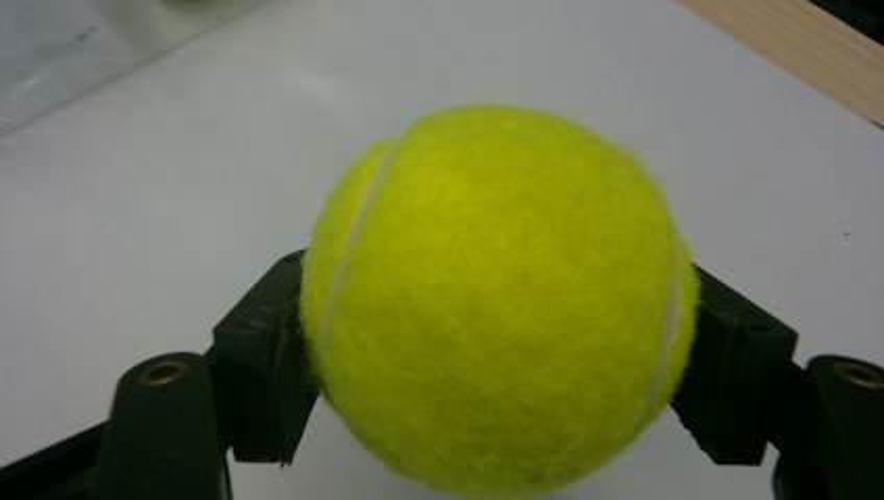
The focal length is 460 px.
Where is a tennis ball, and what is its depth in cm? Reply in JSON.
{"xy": [499, 286], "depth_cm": 5.9}
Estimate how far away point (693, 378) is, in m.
0.079
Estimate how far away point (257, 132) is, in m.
0.209
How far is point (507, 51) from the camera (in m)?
0.235
